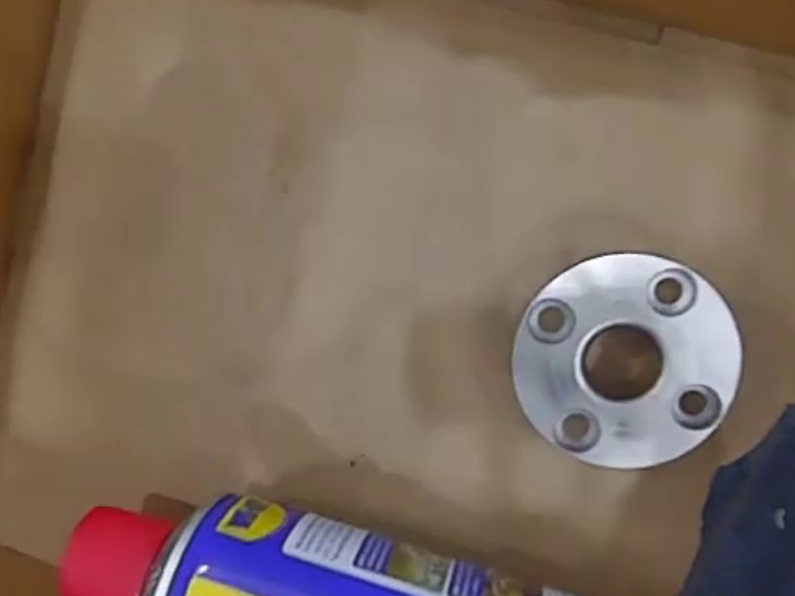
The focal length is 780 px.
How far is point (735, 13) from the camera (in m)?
0.17
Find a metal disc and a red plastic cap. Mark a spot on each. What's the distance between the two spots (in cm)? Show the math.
Metal disc: pixel (626, 354), depth ≈ 19.8 cm
Red plastic cap: pixel (113, 551), depth ≈ 21.9 cm
Offset in the image plane ≈ 14.8 cm
Depth offset = 21.9 - 19.8 = 2.1 cm
Straight-line distance = sqrt(offset in the image plane^2 + depth offset^2) = sqrt(14.8^2 + 2.1^2) = 14.9 cm
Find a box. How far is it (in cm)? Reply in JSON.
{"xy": [98, 31], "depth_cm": 23.5}
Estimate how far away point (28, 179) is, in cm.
25.1
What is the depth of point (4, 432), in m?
0.27
